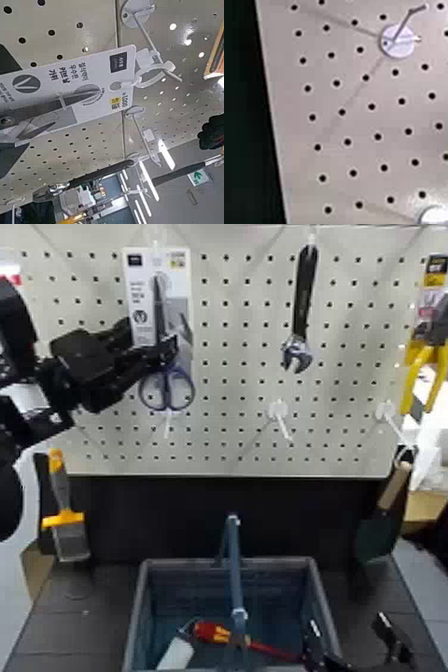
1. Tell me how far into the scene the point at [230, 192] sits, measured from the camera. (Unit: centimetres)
The point at [230, 192] has a depth from the camera of 41.1 cm.
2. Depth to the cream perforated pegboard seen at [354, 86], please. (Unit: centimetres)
Along the camera's viewing axis, the cream perforated pegboard seen at [354, 86] is 40.5 cm out.
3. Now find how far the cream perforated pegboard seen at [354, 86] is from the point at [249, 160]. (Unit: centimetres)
The distance separating the point at [249, 160] and the cream perforated pegboard seen at [354, 86] is roughly 12.8 cm.
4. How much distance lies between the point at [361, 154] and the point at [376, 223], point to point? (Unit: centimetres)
The 3D distance between the point at [361, 154] and the point at [376, 223] comes to 6.2 cm.
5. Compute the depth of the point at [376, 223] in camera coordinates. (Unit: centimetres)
The distance from the camera to the point at [376, 223] comes out to 38.9 cm.
